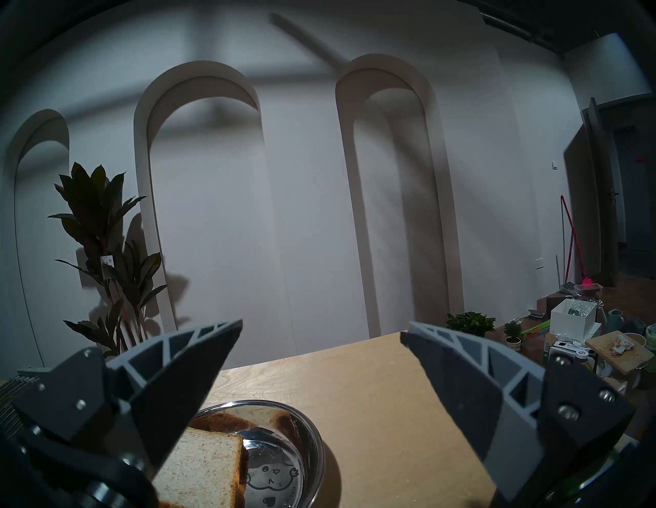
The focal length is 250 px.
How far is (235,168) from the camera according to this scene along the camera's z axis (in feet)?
5.40

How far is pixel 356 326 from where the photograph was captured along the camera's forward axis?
5.537 ft

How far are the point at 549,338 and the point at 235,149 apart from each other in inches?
89.05

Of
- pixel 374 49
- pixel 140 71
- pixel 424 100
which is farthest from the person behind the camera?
pixel 424 100

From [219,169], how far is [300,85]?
76.8 centimetres

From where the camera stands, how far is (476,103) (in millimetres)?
1797

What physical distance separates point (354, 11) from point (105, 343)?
2.74 meters

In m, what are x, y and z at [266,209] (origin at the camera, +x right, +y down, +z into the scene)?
(-0.400, -0.310, 1.700)

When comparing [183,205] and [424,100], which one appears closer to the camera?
[183,205]

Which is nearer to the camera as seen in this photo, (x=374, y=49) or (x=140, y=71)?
(x=140, y=71)

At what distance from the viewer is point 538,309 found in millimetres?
2026

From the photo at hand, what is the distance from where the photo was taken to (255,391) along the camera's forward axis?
0.37 m

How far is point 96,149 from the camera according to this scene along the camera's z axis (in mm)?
1279

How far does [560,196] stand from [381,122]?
2.24 m

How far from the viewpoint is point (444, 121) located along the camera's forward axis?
5.712ft

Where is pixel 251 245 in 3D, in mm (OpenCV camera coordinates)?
(-502, -58, 1693)

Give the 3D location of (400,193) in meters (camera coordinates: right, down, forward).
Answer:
(0.582, -0.470, 1.900)

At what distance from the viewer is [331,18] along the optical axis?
154.1 cm

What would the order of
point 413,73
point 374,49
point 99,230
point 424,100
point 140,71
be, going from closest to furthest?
point 99,230 → point 140,71 → point 374,49 → point 413,73 → point 424,100

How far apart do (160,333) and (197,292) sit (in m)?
0.34

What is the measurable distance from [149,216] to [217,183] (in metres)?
0.48

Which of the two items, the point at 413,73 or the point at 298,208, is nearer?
the point at 298,208

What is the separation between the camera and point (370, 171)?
184.9cm
